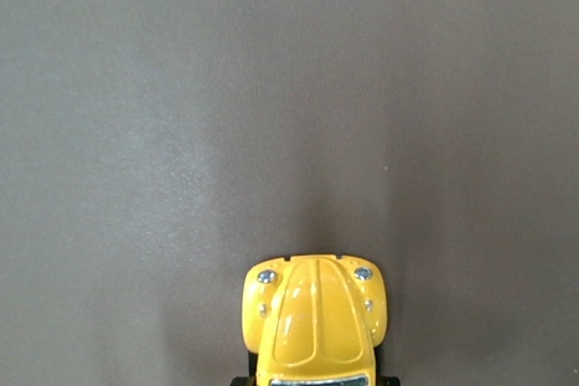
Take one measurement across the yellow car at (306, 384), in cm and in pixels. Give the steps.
Real size ≈ 3.5 cm
Endpoints: (257, 384), (375, 384)
Size in the image = 375 − 257 = 118 px
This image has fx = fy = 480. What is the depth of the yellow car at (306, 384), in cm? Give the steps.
Depth = focal length × real size / size in the image = 480 × 3.5 / 118 = 14.2 cm
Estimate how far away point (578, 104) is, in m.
0.176
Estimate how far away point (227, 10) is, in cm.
16.3
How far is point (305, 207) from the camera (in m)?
0.170
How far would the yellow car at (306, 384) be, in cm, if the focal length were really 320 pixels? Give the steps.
Depth = focal length × real size / size in the image = 320 × 3.5 / 118 = 9.5 cm
